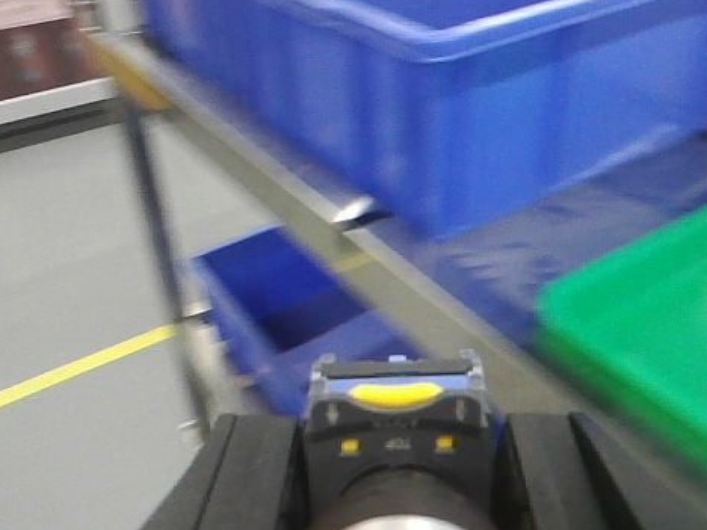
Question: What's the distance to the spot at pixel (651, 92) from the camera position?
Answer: 25.5 inches

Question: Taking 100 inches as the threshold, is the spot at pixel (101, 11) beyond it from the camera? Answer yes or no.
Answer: no

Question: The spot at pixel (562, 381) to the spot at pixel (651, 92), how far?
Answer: 13.2 inches

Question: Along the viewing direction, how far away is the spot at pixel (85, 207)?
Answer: 103.4 inches

